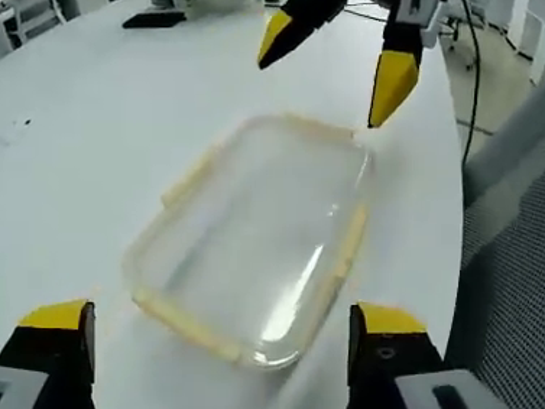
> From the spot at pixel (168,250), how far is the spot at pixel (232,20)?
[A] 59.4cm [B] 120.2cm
A
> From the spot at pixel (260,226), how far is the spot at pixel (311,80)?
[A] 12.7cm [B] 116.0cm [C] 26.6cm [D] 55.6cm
C
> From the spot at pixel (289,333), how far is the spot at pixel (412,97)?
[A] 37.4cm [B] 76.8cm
A
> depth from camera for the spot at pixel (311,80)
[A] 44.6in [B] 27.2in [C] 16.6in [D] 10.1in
C
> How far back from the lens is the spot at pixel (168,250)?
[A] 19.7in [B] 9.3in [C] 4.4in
B
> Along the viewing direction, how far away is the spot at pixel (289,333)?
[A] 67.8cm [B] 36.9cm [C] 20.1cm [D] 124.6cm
C
